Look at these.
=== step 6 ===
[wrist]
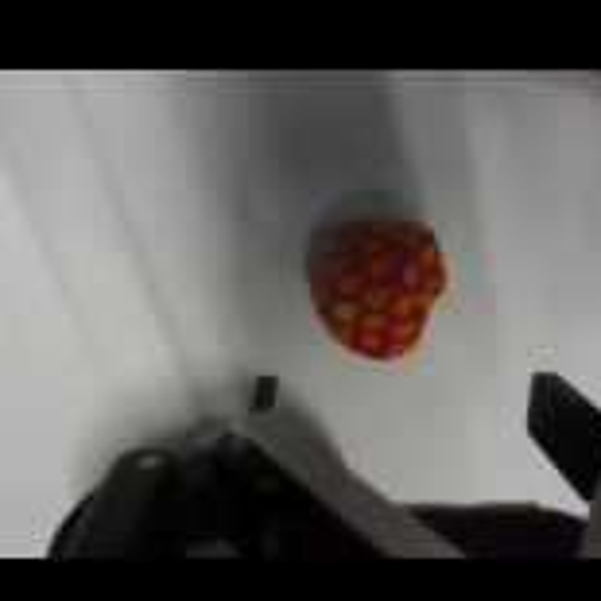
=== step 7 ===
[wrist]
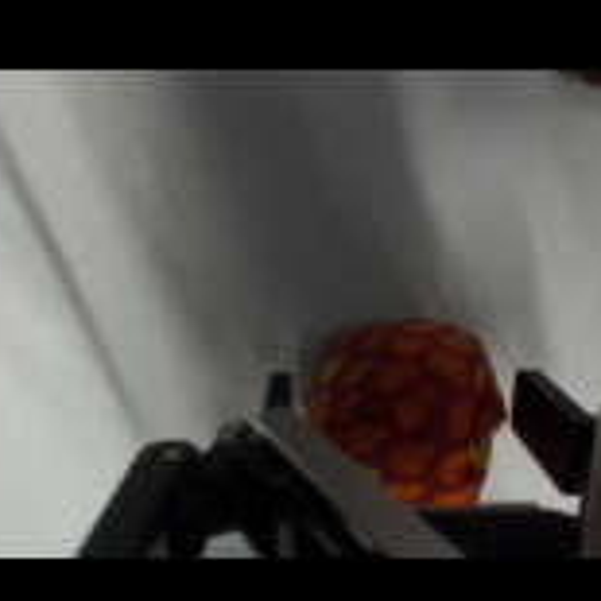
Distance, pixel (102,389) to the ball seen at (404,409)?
Roughly 0.120 metres.
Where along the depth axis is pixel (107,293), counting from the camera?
Roughly 0.181 metres.
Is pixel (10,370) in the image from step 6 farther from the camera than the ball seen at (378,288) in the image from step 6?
Yes.
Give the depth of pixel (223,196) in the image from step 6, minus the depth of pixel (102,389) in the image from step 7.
0.071 metres.
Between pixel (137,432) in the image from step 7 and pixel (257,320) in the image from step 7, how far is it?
Roughly 0.068 metres.
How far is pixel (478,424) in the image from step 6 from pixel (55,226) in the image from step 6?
Roughly 0.276 metres.
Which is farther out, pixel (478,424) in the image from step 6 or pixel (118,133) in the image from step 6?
Pixel (478,424) in the image from step 6.
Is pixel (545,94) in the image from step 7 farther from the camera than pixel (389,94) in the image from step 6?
No.
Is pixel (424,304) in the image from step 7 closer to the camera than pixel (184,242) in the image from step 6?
Yes.
